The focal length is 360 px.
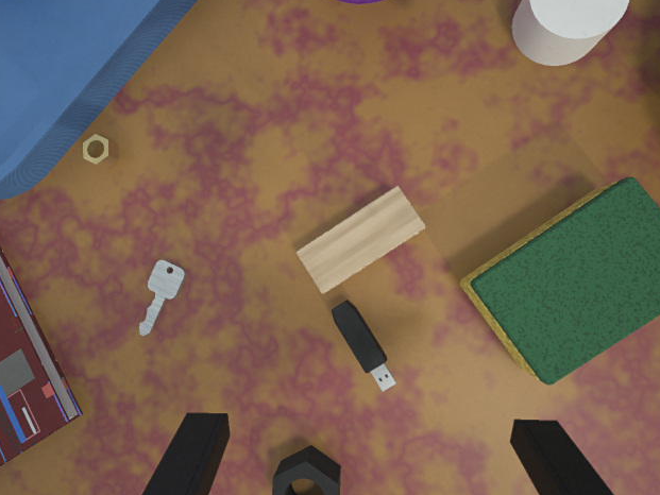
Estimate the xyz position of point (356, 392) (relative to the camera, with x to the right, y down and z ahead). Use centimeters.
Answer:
(1.4, 7.7, 18.9)

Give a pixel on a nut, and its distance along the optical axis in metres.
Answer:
[310,468], 0.172 metres

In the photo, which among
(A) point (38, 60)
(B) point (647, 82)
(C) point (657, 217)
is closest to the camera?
(C) point (657, 217)

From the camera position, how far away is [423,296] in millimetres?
189

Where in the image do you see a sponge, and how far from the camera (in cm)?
(577, 280), 15.6 cm

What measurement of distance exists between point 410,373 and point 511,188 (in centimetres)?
11.1

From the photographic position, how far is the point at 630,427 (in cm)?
17.3

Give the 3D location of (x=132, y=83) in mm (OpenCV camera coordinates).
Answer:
(-121, -100, 218)

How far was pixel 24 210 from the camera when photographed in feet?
0.72

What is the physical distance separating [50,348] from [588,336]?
0.28 m

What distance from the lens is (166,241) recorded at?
0.21 m

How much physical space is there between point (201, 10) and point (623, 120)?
245mm

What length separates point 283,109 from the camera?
8.10 inches

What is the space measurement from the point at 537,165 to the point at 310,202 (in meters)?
0.12

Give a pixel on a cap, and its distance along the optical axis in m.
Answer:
(564,24), 0.170 m

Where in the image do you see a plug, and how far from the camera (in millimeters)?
(362, 343), 179 millimeters

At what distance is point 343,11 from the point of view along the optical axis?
0.677ft

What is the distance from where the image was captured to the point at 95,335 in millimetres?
208

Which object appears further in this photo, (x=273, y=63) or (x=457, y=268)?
(x=273, y=63)

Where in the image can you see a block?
[360,239]

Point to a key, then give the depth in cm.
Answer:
(163,291), 20.2 cm

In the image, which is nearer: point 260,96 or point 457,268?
point 457,268

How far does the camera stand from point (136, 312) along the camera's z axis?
0.676 feet
